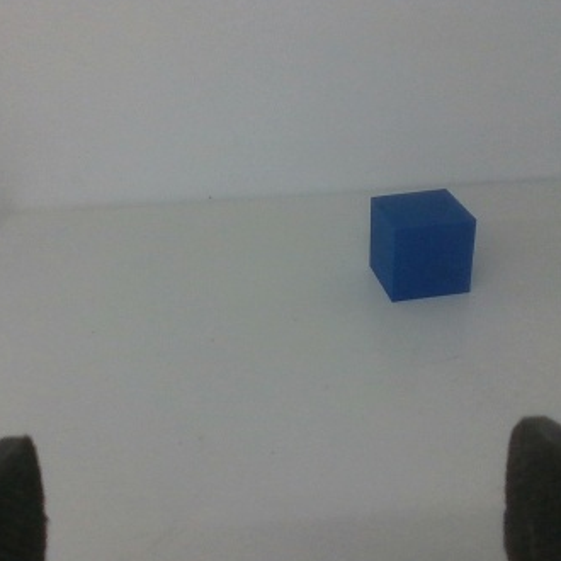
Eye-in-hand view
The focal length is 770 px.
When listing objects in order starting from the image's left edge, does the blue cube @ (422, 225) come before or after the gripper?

after

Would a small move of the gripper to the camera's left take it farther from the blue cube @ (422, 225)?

yes

